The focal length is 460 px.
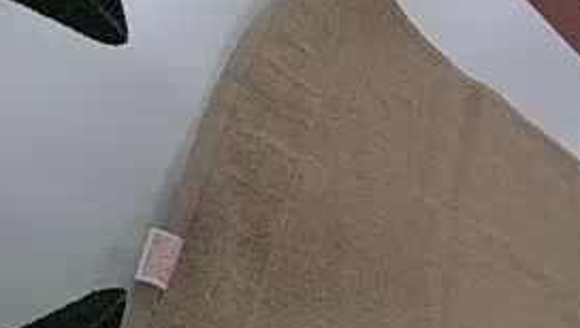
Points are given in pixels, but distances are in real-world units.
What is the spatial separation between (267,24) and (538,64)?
1.191 ft

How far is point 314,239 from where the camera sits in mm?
297

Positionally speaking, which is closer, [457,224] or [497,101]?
[457,224]

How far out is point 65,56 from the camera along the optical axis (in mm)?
256

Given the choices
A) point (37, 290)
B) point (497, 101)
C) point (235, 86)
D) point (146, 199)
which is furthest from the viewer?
point (497, 101)

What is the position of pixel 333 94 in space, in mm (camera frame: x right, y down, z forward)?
(33, -52, 346)

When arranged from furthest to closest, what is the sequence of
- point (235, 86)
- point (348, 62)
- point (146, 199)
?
point (348, 62)
point (235, 86)
point (146, 199)

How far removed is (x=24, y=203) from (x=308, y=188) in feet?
0.529

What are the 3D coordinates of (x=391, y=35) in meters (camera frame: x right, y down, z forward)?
(0.090, -0.114, 0.403)

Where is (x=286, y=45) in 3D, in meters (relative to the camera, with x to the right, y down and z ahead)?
(-0.002, -0.086, 0.338)

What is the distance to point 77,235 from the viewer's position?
232 millimetres

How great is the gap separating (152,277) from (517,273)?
1.009 ft

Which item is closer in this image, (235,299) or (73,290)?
(73,290)

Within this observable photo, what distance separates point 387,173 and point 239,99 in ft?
0.411

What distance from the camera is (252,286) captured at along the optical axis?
266 millimetres

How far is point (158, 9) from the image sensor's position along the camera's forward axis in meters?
0.294

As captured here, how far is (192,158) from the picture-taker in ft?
0.897

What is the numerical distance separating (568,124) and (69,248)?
0.527m

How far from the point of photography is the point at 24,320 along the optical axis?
0.691ft

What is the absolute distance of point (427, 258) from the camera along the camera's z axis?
34.1 centimetres

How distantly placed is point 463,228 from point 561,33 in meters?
2.653

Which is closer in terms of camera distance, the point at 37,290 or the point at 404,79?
the point at 37,290

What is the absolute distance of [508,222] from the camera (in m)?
0.405
